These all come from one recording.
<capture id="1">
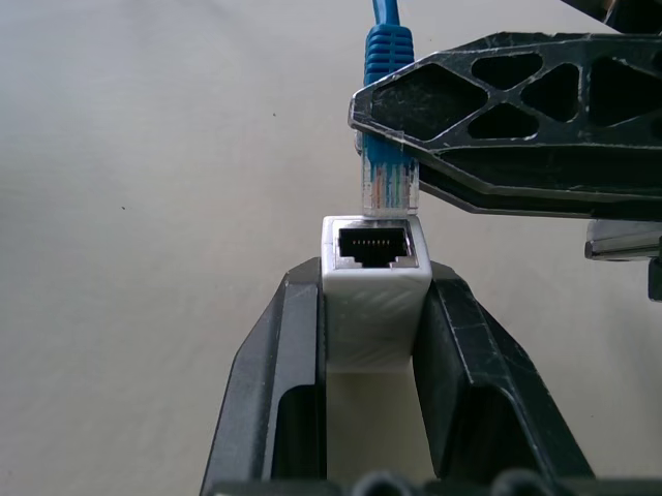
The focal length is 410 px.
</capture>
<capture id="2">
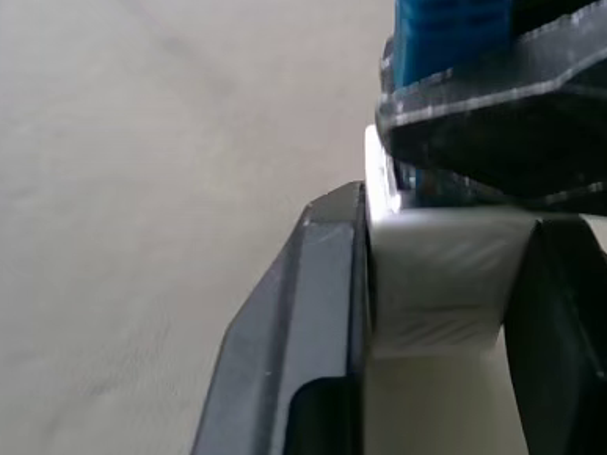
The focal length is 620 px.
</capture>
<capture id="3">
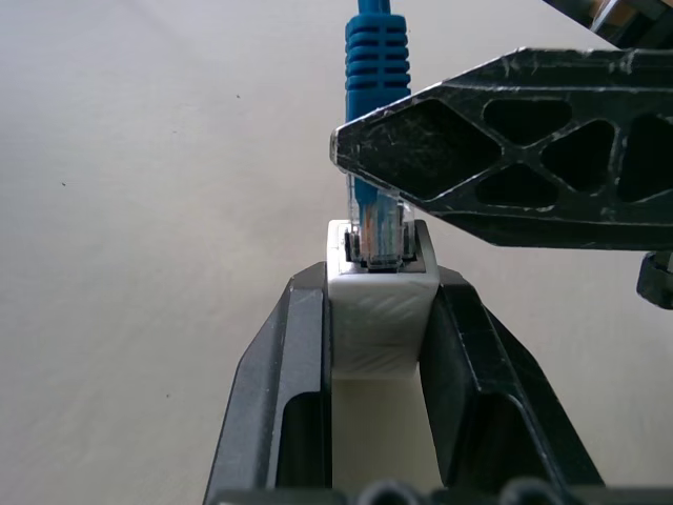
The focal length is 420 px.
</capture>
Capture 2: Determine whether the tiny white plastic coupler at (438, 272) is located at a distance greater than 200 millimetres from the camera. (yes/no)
no
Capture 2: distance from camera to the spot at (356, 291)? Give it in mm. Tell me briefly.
That's 68 millimetres.
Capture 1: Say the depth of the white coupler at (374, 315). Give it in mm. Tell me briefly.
Roughly 80 millimetres.
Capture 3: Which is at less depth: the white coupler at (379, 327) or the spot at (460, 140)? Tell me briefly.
Looks like the spot at (460, 140).
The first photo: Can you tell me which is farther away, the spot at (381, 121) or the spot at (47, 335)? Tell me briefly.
The spot at (47, 335), by depth.
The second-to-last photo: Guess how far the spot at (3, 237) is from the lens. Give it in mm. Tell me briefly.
95 millimetres.
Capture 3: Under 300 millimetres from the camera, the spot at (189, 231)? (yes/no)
yes
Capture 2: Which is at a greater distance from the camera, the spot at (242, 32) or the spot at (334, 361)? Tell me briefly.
That would be the spot at (242, 32).
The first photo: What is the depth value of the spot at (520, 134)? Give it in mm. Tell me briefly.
65 millimetres from the camera.
